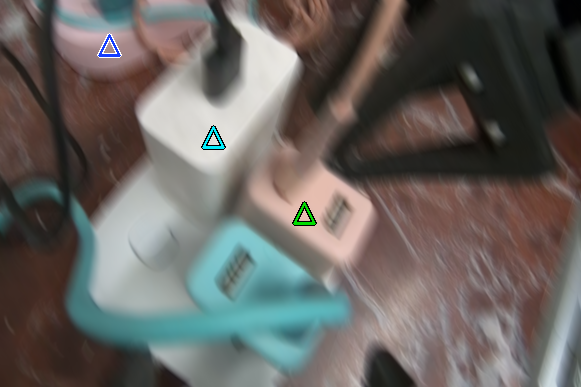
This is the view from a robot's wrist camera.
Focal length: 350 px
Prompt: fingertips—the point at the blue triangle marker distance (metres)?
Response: 0.165 metres.

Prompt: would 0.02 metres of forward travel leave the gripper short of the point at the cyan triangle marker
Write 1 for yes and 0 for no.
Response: 1

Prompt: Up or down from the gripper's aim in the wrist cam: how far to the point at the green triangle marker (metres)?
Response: 0.023 metres up.

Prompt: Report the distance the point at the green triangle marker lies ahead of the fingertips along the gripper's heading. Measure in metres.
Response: 0.036 metres.

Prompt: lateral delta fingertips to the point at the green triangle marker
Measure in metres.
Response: 0.016 metres right.

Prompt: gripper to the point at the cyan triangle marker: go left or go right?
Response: Left.

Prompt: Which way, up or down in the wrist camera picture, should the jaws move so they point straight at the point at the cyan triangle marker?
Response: Up.

